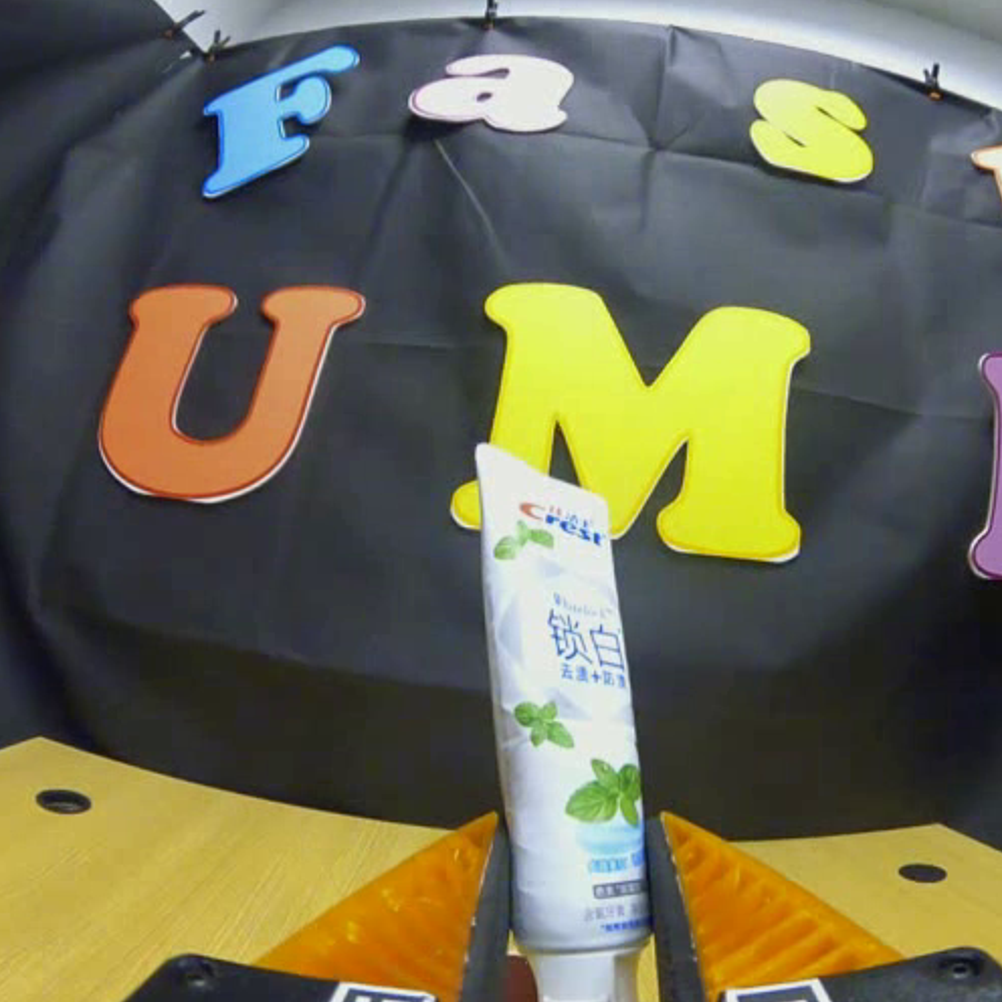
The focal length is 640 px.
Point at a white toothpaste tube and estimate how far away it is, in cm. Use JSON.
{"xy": [568, 776], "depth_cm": 13.0}
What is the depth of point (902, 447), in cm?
63.6
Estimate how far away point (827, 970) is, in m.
0.073
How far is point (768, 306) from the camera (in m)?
0.650
